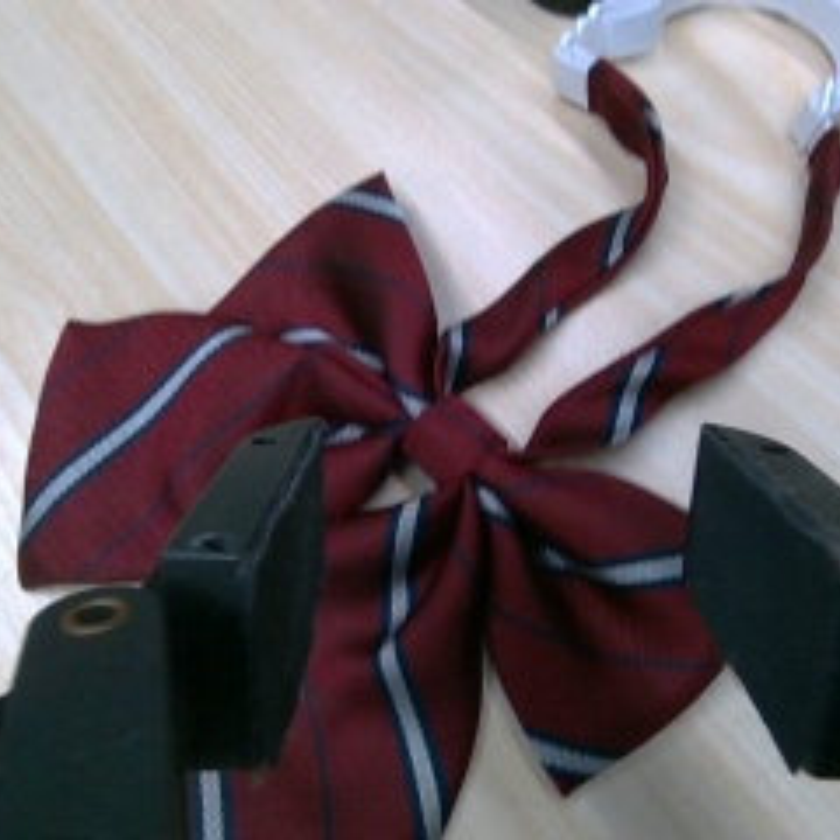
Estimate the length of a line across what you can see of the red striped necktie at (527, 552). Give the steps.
True size ≈ 12.7 cm
Endpoints: (350, 195), (625, 749)
Apparent size = √((625 - 350)² + (749 - 195)²) = 618 px
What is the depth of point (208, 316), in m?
0.17
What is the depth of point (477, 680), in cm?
14.3
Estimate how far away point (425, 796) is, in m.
0.14
